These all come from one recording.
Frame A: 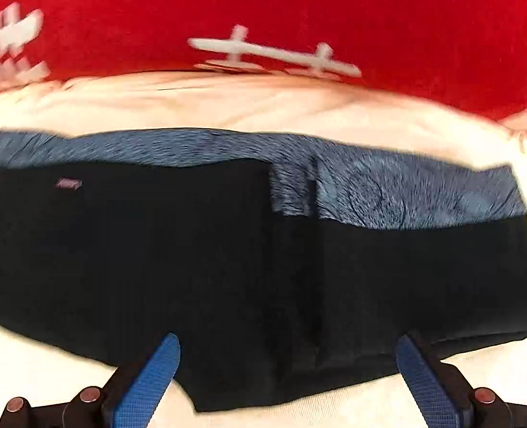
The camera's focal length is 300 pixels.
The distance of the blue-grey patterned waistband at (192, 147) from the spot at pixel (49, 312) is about 0.19 meters.
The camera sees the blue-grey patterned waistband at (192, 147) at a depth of 0.27 meters.
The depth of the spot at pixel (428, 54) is 0.23 meters.
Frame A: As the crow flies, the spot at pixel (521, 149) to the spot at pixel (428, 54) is 0.25 meters.
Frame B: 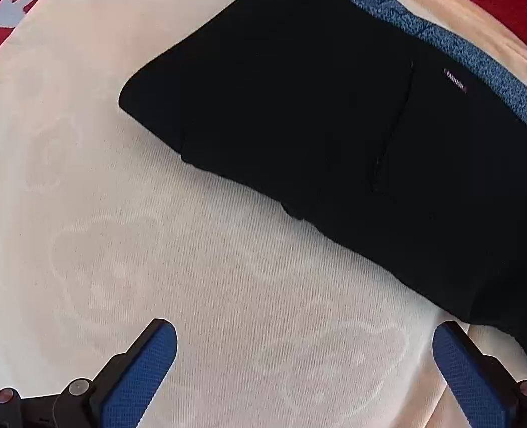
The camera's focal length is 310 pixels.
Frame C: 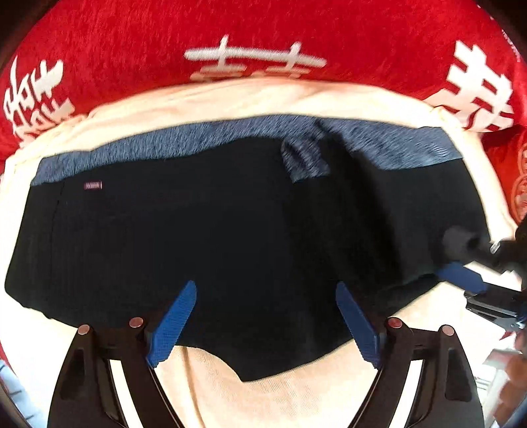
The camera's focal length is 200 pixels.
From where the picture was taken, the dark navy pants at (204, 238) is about 0.18 meters away.
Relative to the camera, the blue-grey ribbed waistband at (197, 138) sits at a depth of 0.21 meters.
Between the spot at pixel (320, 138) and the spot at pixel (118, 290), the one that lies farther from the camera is the spot at pixel (320, 138).
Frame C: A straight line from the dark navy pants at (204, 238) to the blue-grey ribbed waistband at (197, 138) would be 0.11 meters long.
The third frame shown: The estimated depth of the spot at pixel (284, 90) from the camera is 0.26 meters.
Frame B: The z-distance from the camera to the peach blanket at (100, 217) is 0.18 meters.
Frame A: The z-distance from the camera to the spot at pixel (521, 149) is 0.32 meters.
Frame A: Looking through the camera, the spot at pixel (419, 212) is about 0.24 meters away.
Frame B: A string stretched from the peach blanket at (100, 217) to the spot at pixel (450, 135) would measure 0.22 meters.
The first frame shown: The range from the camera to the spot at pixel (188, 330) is 0.20 meters.
